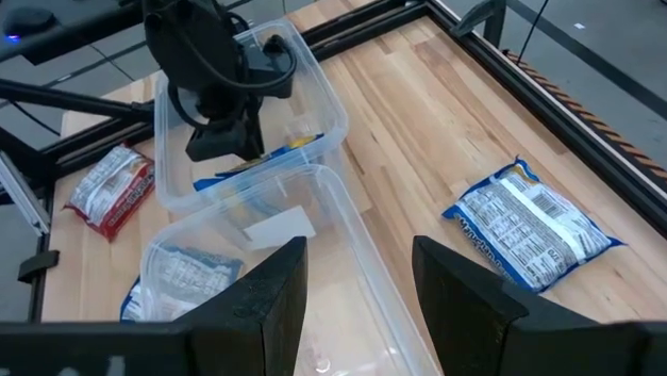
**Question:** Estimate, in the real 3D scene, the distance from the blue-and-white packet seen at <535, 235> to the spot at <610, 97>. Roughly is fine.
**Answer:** The actual distance between the blue-and-white packet seen at <535, 235> and the spot at <610, 97> is close to 60 inches.

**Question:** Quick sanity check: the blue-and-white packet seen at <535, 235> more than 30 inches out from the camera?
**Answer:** No

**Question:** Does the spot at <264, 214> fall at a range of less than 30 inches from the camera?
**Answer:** Yes

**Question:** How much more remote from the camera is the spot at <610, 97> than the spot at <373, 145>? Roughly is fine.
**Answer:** The offset in depth of the spot at <610, 97> relative to the spot at <373, 145> is 37 inches.

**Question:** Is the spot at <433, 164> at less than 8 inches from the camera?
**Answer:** No

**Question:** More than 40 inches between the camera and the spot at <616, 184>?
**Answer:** No

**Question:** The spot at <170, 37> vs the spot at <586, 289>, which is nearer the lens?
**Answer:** Between the spot at <170, 37> and the spot at <586, 289>, the one closer to the camera is the spot at <170, 37>.

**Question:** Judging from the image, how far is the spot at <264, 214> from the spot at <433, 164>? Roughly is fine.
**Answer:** Taking depth into account, the spot at <264, 214> and the spot at <433, 164> are 9 inches apart.

